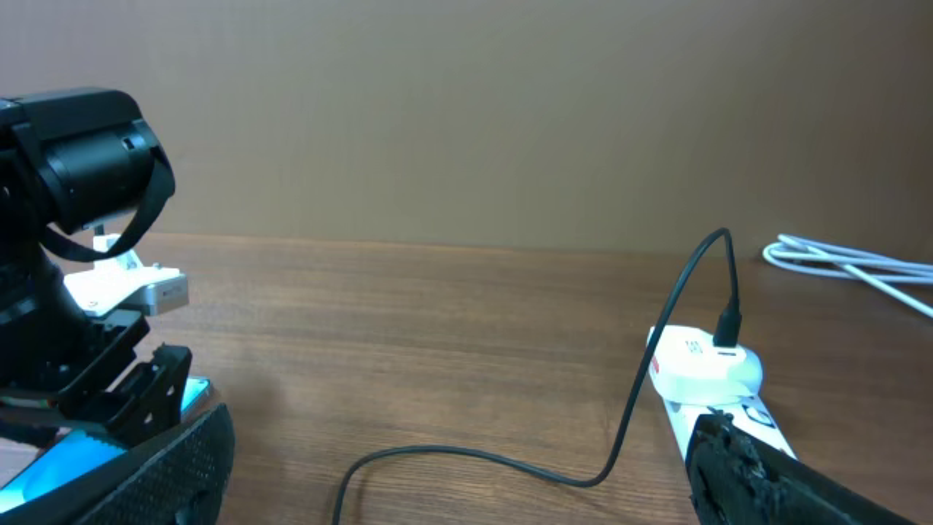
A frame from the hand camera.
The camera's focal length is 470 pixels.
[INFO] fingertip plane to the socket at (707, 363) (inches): 7.7
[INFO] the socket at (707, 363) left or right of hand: right
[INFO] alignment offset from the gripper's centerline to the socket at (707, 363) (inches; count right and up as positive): 6.7, -5.1
